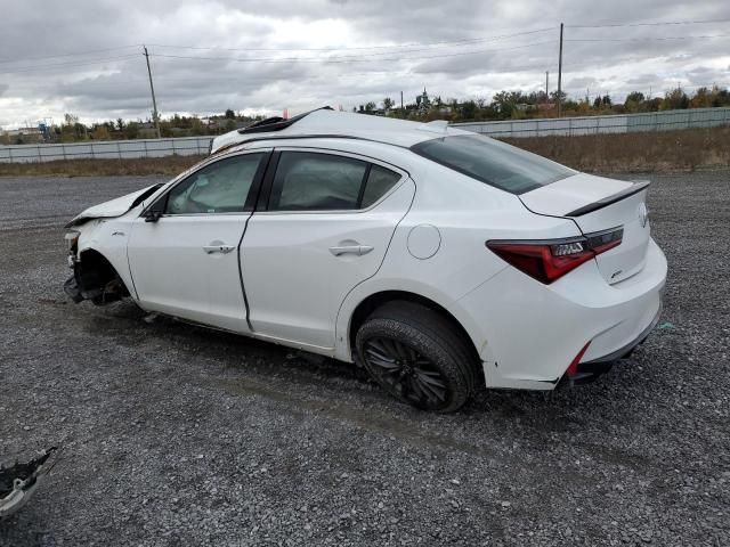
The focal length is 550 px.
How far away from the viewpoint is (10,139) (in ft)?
246

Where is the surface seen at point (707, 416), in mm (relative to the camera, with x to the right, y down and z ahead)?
(1903, 795, 3041)

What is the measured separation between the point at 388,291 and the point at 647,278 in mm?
1411

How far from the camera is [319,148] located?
11.2ft

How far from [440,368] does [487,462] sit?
53 centimetres

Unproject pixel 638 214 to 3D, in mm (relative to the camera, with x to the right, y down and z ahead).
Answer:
(1519, -327, 3045)

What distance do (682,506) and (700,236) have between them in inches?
226

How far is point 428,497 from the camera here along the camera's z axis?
8.43ft

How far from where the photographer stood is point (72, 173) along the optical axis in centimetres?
2691

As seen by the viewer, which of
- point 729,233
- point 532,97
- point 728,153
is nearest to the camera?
point 729,233

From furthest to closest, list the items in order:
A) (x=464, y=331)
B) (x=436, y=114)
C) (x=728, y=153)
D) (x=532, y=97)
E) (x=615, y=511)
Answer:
(x=532, y=97) > (x=436, y=114) > (x=728, y=153) > (x=464, y=331) > (x=615, y=511)

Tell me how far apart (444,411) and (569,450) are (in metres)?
0.70

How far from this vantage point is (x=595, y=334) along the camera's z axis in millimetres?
2633

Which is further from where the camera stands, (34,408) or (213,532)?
(34,408)

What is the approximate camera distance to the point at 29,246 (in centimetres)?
883

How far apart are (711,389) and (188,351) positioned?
12.0 feet

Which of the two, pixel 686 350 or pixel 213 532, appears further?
pixel 686 350

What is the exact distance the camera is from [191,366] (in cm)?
409

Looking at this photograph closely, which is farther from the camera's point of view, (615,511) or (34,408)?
(34,408)

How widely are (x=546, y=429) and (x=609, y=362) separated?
0.57 metres

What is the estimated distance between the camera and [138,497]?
105 inches

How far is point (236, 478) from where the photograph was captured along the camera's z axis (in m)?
2.77

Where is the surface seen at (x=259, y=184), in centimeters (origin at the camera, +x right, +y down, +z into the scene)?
(-70, -59, 361)
